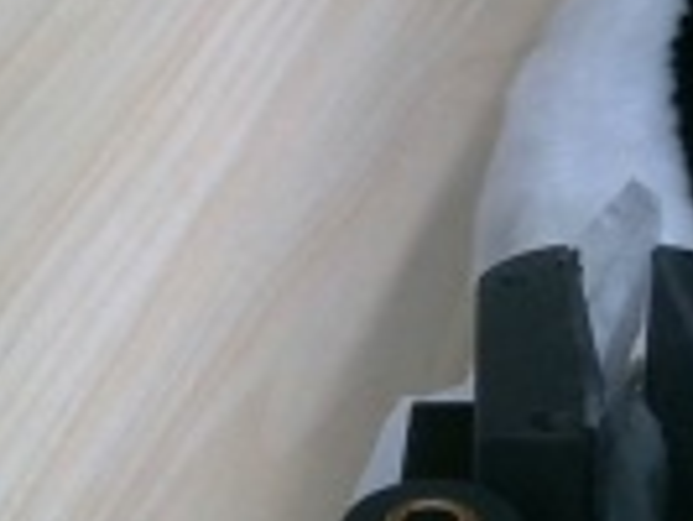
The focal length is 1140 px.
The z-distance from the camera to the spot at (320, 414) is 23.1 cm.
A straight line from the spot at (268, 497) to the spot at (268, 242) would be 5.6 cm long.
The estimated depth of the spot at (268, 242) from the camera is 25.0 cm.
